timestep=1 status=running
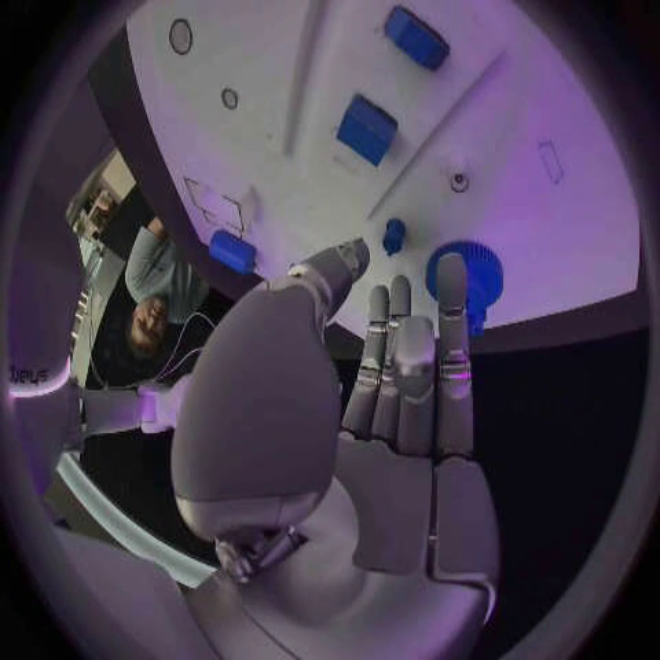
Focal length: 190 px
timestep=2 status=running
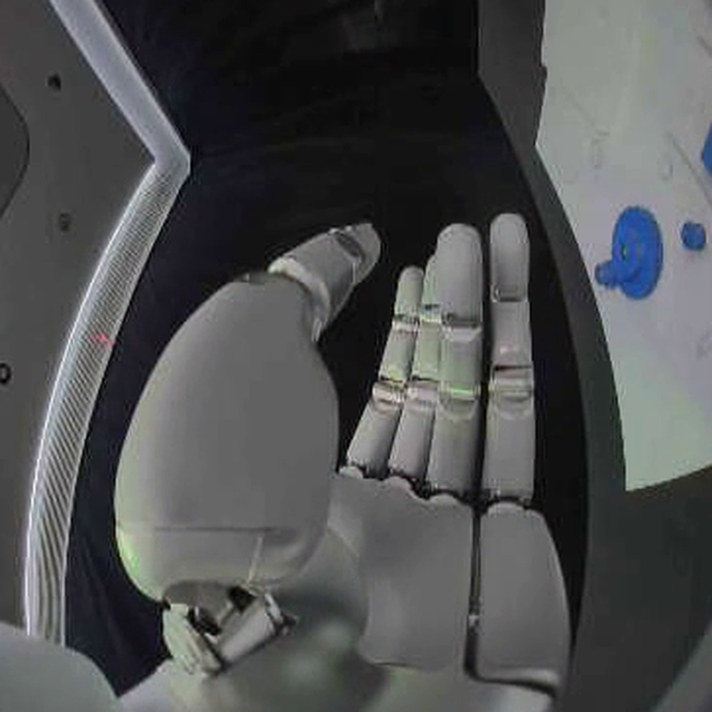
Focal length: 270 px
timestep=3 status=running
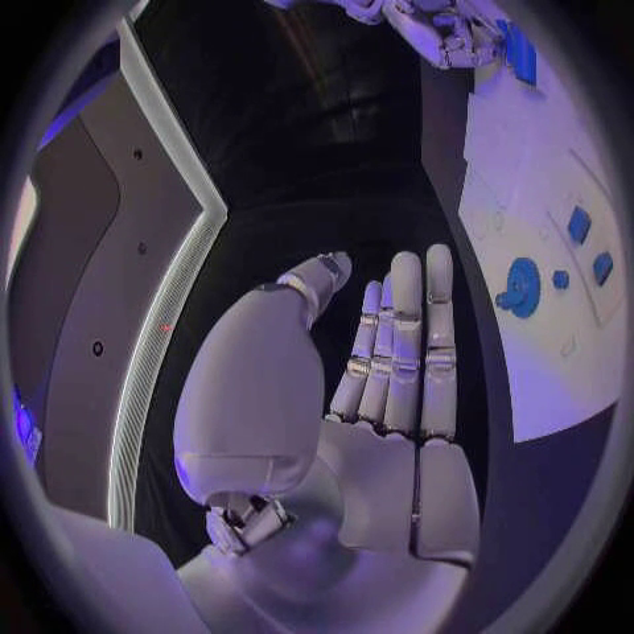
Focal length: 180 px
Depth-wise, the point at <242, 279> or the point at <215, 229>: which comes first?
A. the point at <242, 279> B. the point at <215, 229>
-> A
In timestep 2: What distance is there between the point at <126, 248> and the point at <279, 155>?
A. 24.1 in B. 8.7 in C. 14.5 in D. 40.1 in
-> D
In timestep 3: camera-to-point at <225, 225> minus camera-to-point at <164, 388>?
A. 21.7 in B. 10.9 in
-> A
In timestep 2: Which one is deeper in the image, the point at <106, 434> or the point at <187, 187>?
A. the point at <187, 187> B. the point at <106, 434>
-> A
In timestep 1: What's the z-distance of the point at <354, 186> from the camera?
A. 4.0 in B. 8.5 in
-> A
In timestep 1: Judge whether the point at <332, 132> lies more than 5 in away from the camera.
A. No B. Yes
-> A
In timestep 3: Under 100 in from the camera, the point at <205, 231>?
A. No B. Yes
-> B
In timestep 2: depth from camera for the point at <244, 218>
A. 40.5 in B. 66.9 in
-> A
